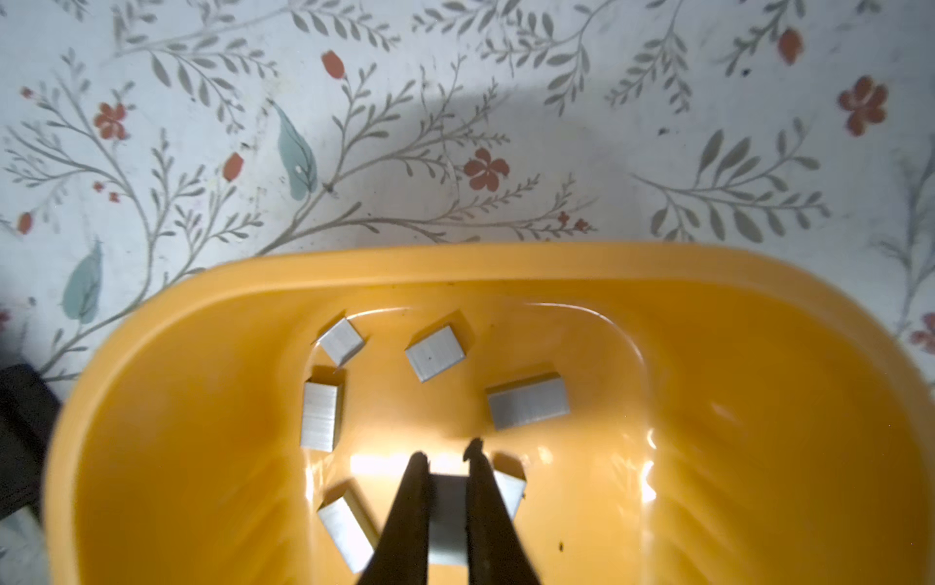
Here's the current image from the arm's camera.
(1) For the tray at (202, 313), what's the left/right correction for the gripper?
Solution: left by 4.8 cm
